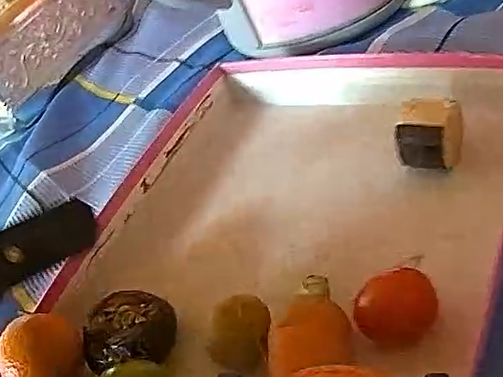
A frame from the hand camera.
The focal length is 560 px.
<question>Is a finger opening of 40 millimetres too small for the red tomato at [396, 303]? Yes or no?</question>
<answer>no</answer>
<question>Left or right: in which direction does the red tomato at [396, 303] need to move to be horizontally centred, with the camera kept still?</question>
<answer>left</answer>
